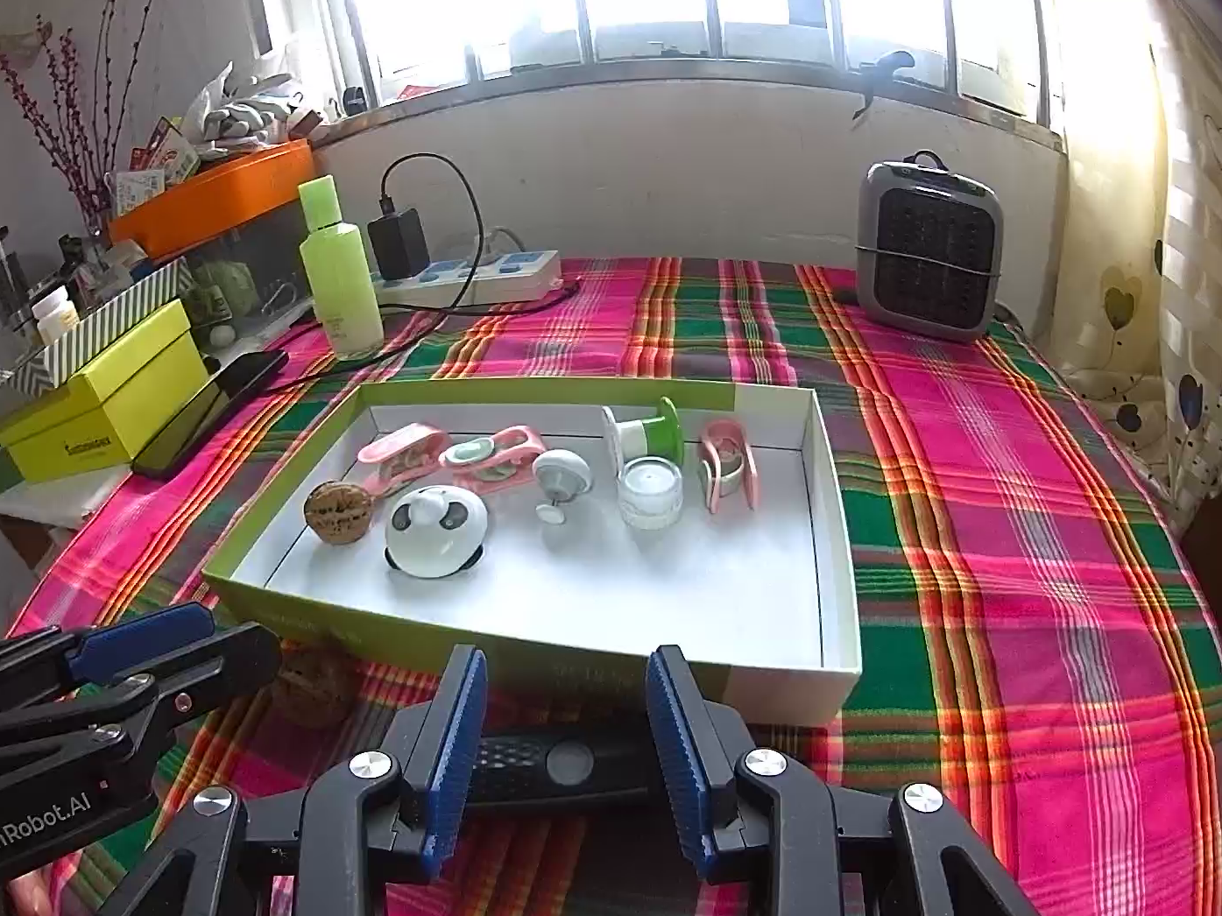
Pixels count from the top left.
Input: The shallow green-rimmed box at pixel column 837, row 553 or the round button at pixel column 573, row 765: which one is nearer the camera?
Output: The round button is nearer.
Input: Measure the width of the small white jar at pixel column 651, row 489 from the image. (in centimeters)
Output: About 2.7 centimeters.
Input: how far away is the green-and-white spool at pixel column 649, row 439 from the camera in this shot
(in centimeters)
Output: Maybe 23.1 centimeters.
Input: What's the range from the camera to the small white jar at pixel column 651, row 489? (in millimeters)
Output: About 215 millimeters from the camera.
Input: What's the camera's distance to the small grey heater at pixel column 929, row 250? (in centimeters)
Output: 28.6 centimeters from the camera.
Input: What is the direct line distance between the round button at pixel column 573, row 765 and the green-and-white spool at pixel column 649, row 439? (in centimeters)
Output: Just about 14.4 centimeters.
